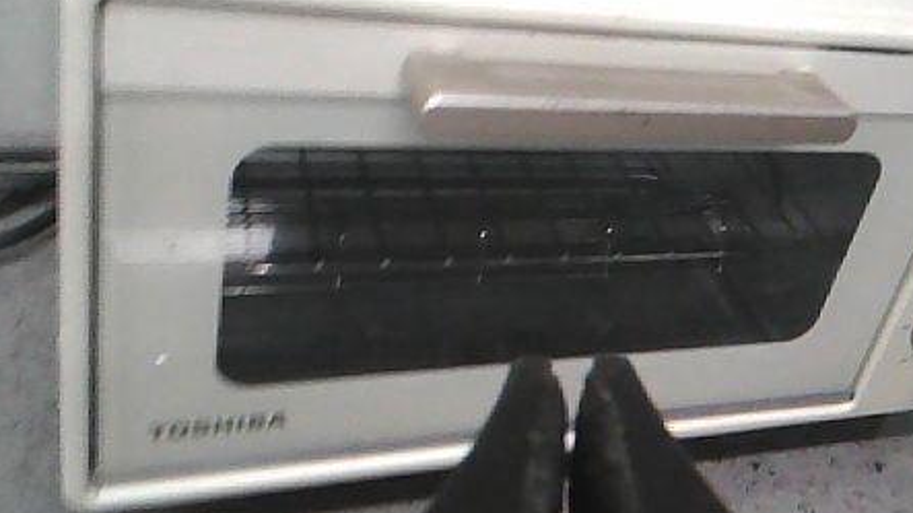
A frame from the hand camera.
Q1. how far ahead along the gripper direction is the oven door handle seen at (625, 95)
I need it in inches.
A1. Roughly 6.6 inches.

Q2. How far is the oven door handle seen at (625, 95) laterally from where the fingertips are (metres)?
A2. Right 0.016 metres.

